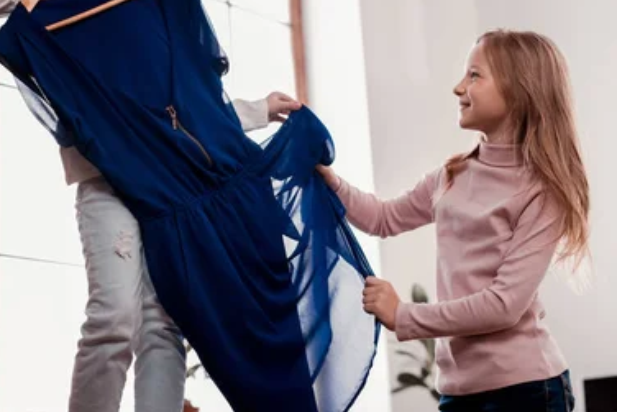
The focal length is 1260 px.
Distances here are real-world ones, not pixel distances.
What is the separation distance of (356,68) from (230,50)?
22.4 inches

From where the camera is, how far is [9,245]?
14.2 ft

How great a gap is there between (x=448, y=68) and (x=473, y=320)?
12.3 feet

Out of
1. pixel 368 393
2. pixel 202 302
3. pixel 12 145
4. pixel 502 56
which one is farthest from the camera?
pixel 368 393

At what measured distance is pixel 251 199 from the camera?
2168mm

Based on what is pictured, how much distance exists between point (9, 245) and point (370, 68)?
189 centimetres

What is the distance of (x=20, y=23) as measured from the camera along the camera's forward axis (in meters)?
2.09

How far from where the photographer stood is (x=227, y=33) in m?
5.36

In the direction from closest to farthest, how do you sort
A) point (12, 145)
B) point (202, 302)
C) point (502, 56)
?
1. point (202, 302)
2. point (502, 56)
3. point (12, 145)

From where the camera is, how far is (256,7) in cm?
555

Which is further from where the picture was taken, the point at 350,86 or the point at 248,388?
the point at 350,86

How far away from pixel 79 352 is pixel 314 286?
466mm

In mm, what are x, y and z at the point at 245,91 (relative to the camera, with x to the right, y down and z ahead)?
(-269, -490, 5374)

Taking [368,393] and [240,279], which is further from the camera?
[368,393]

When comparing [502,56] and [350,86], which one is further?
[350,86]

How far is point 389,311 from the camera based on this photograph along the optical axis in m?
2.23

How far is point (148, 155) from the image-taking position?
2079 mm

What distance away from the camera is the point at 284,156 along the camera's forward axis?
2339mm

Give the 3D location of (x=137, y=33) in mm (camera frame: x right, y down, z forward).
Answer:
(-294, -296, 2165)

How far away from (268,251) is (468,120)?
51 centimetres

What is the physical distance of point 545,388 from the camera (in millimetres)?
2191

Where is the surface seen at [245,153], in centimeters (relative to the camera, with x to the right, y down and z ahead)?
(-11, -9, 221)

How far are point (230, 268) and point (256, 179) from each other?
19cm
